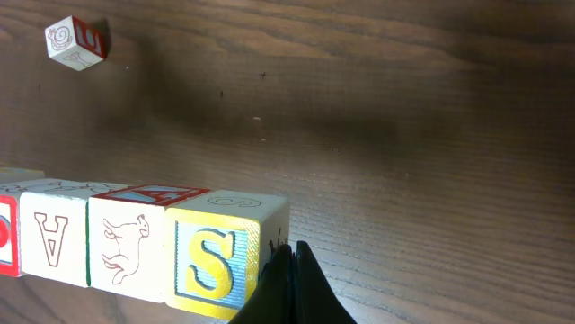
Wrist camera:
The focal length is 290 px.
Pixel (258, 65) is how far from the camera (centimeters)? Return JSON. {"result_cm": 22.9}
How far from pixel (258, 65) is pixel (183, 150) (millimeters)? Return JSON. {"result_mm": 91}
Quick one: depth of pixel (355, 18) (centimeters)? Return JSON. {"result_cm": 21.5}
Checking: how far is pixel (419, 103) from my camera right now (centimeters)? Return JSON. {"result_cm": 19.9}
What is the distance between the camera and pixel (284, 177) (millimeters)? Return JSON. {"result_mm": 216}
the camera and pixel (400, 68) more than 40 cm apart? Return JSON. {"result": false}
